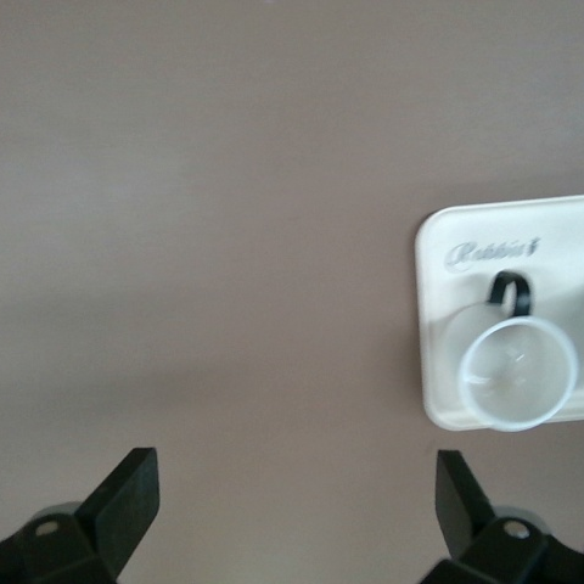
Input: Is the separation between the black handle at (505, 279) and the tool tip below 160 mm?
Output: no
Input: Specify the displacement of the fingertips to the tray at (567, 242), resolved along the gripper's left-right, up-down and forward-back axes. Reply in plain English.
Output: 238 mm to the right, 89 mm up and 289 mm forward, relative to the hand.
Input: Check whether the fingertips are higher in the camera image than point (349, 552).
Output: Yes.
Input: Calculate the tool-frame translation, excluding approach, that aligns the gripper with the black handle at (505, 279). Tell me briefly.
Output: Go 171 mm to the right and 55 mm up.
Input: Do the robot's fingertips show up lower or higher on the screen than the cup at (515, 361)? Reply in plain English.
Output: In the image, the robot's fingertips appear lower than the cup at (515, 361).
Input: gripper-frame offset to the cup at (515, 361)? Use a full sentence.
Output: Go 198 mm to the right, 29 mm down and 302 mm forward.
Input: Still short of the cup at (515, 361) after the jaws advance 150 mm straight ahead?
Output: yes
